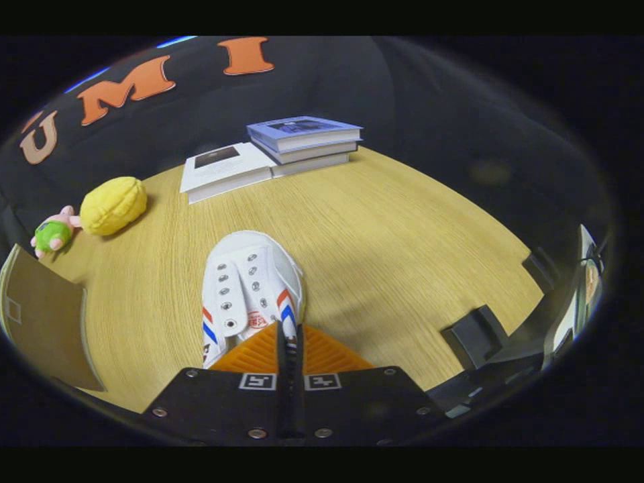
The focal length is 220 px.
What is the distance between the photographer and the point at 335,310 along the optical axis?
18.9cm

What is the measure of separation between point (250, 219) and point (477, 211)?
341 mm

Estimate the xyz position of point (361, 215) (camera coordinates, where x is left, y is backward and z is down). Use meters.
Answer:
(-0.053, -0.282, -0.040)

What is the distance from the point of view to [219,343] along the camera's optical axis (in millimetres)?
112

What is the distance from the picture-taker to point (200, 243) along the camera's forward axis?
26.2 centimetres

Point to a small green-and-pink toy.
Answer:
[53,233]

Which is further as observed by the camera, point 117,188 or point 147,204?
point 147,204

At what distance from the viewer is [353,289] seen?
8.03 inches

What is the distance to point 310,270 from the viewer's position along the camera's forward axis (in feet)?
0.733

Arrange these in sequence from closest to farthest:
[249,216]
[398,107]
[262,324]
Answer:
[262,324], [249,216], [398,107]

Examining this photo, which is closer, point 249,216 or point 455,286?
point 455,286

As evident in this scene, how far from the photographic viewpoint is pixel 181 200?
13.79 inches

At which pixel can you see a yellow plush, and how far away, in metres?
(113,205), 0.244 metres

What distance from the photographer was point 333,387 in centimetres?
6.2

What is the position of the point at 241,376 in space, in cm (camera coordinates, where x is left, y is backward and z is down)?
(2.9, -6.6, 6.0)

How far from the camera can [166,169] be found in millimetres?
584

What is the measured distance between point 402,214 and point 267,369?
0.856 ft

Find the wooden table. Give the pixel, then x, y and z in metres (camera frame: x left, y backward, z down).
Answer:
(393, 248), at (-0.080, -0.237, 0.008)

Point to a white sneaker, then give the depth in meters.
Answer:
(249, 292), 0.148 meters

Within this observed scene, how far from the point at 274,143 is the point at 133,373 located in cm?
42.1

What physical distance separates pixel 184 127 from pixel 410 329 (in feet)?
2.653
